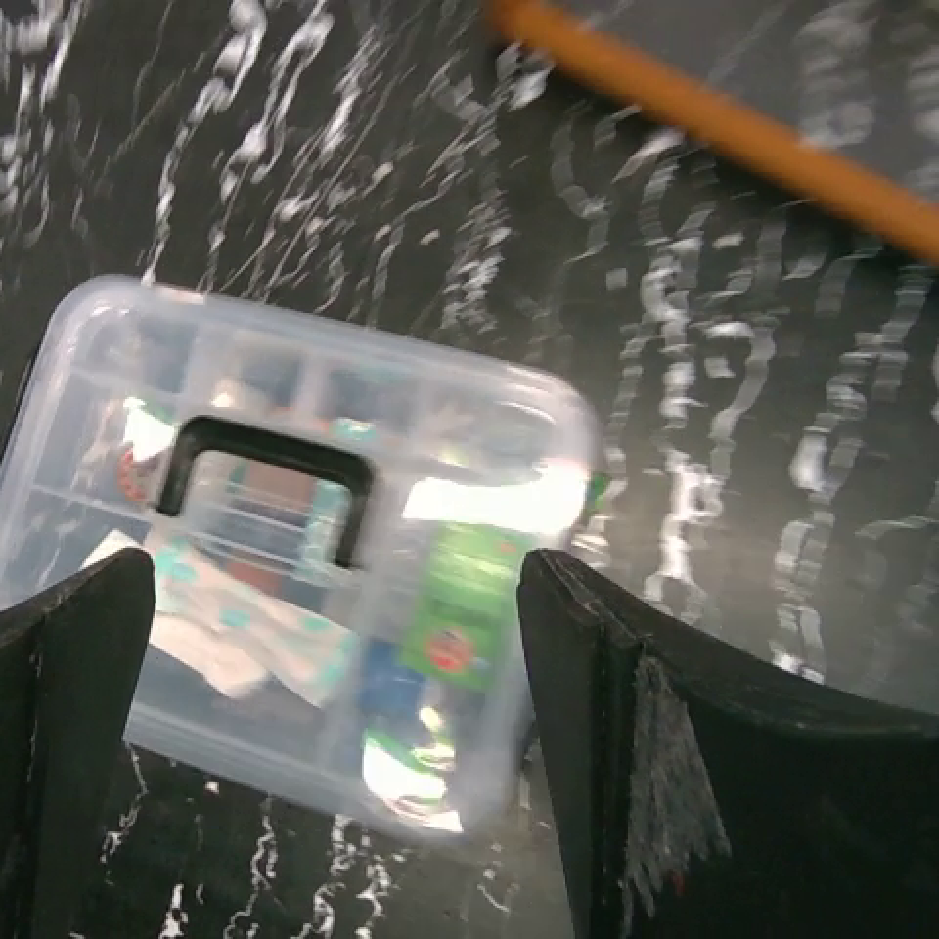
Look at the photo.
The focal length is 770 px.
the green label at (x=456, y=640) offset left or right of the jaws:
right: 3.6 cm
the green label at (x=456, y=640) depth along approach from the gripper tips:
4.3 cm
